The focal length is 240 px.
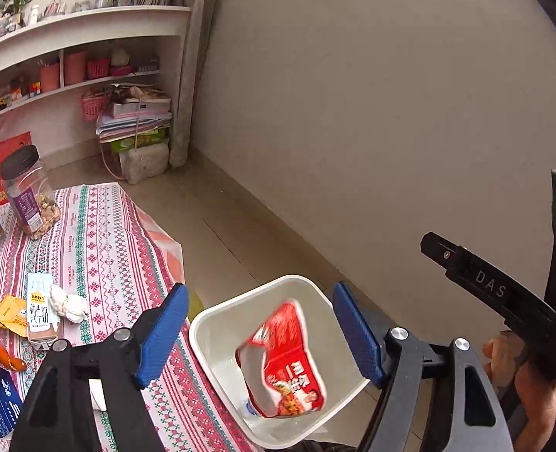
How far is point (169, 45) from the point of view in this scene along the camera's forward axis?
0.703 m

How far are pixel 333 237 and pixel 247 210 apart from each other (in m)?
0.364

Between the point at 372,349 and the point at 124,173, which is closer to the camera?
the point at 372,349

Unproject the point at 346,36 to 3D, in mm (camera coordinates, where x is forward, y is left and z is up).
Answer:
(413, -172, 448)

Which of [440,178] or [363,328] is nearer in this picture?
[363,328]

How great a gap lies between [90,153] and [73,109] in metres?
0.276

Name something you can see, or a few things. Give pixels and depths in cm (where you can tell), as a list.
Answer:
- patterned tablecloth (112,248): 33.1 cm
- red instant-noodle packet (285,360)
- milk carton (39,314)
- white trash bin (305,291): 39.4 cm
- orange wrapper (9,314)

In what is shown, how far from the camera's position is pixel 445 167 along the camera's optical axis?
1.265ft

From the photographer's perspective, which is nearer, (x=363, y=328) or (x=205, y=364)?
(x=363, y=328)

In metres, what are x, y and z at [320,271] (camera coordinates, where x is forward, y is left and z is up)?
(0.716, -0.133, -0.138)

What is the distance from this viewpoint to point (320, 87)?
524 mm

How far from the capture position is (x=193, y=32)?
61.8 centimetres

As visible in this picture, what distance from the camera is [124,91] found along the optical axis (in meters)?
0.668

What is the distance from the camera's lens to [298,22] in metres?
0.473

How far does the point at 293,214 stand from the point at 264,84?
1.371 feet

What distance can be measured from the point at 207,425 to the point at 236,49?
3.182 feet

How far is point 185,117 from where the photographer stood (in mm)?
847

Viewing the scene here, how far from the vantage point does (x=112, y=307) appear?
0.864ft
